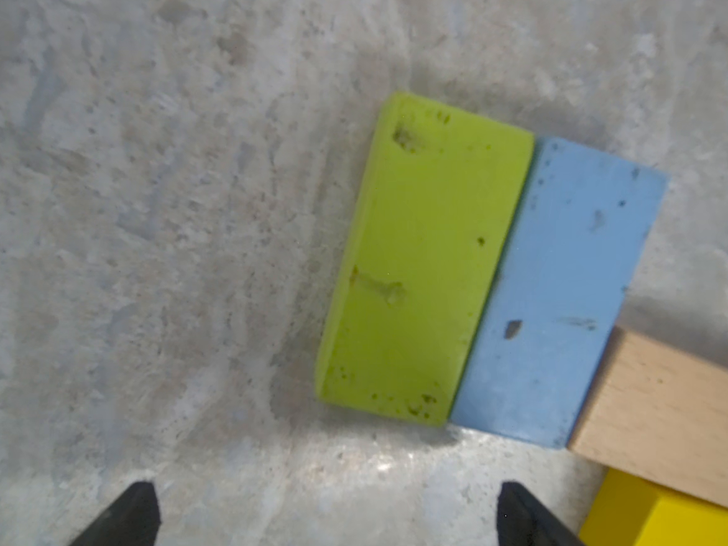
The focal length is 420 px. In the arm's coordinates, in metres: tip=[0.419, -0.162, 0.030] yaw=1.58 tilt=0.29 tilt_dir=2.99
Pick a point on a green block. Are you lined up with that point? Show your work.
Green block: pixel (425, 263)
Going straight down, the gripper lands at: (327, 461)
Error right in the picture ~ 0.019 m
Error up in the picture ~ 0.051 m
Picture right, in the arm's axes = (cos(yaw), sin(yaw)) = (cos(1.58), sin(1.58)) = (-0.009, 1.000)
Picture up, in the arm's axes = (-sin(yaw), cos(yaw)) = (-1.000, -0.009)
Move = error right * picture right + error up * picture up = 0.019 * (-0.009, 1.000) + 0.051 * (-1.000, -0.009) = (-0.051, 0.019) m
Target = tip + move = (0.419, -0.162) + (-0.051, 0.019) = (0.368, -0.143) m
Distance to move = sqrt((-0.051)**2 + 0.019**2) = 0.054 m
Lined up (within 0.02 m)? 0.054 >= 0.02, so no
